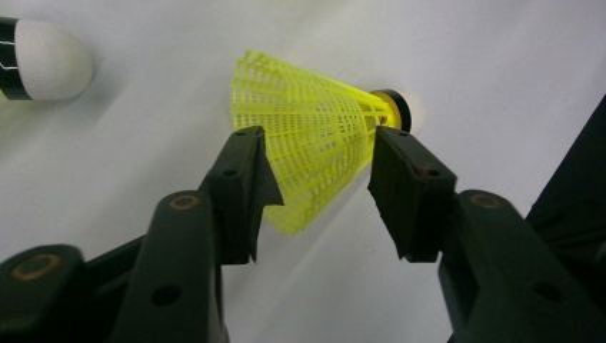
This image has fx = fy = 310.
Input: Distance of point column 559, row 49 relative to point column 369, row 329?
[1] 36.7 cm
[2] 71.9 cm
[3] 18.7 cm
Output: [3]
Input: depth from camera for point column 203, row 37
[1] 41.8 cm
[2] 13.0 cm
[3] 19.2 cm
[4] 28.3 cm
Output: [2]
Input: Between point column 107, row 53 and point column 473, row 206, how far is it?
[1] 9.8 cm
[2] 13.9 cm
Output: [2]
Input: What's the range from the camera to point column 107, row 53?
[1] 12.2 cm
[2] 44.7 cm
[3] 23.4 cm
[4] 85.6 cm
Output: [1]
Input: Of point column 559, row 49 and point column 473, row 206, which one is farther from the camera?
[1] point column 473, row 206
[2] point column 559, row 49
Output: [2]
